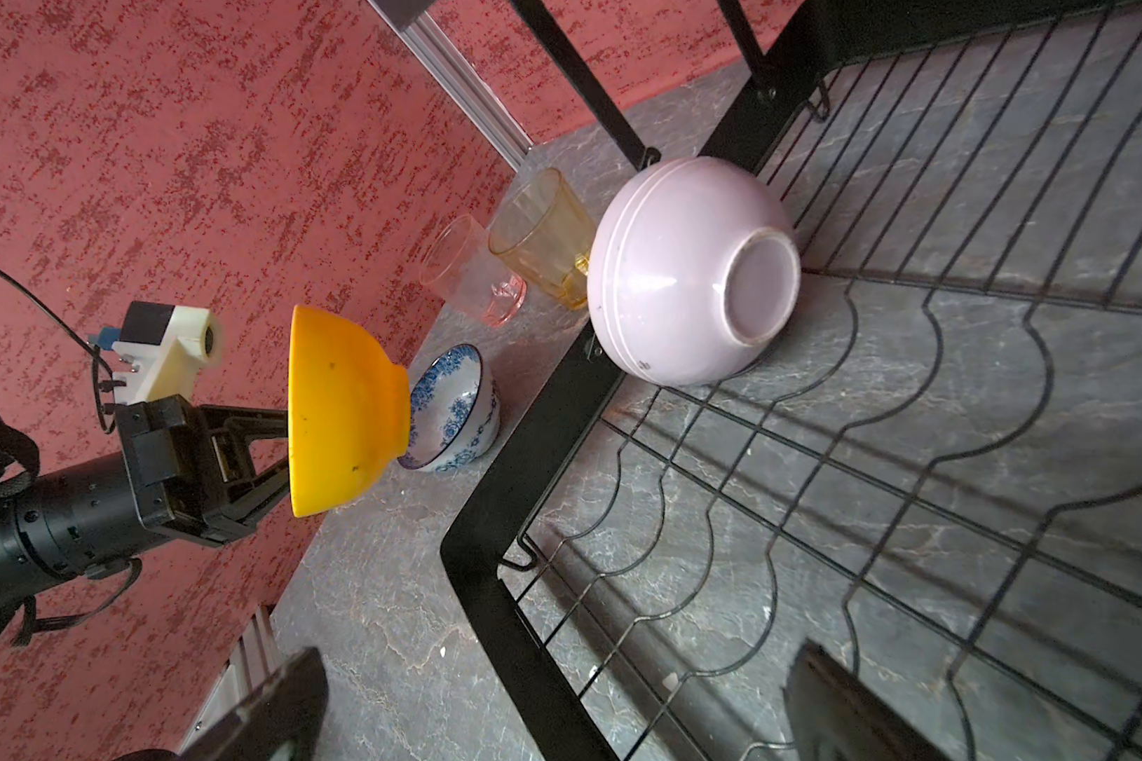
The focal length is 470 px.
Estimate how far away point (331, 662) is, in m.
0.453
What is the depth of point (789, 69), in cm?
29.8
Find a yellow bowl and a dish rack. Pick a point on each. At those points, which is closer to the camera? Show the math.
Yellow bowl: at (345, 386), depth: about 24.6 cm
Dish rack: at (939, 497), depth: about 19.3 cm
Depths: 19.3 < 24.6
Closer: dish rack
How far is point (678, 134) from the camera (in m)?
0.455
